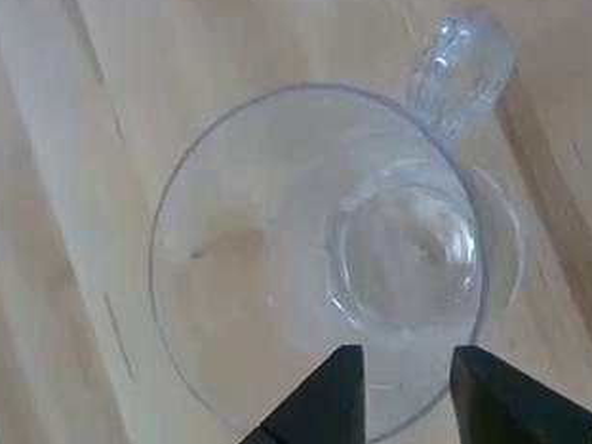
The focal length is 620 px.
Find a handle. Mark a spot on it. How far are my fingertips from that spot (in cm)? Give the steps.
Where the fingertips would meet: at (425, 373), depth ≈ 10.9 cm
Handle: at (465, 67), depth ≈ 19.1 cm
Forward = object depth - fingertip depth = 19.1 - 10.9 = 8.2 cm
Right of the fingertips ≈ 2.0 cm
Down from the fingertips ≈ -8.0 cm
Distance = √(forward² + right² + down²) = √(8.2² + 2.0² + (-8.0)²) = 11.6 cm
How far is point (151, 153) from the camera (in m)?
0.237
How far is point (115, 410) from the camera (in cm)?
24.8
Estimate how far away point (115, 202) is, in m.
0.244
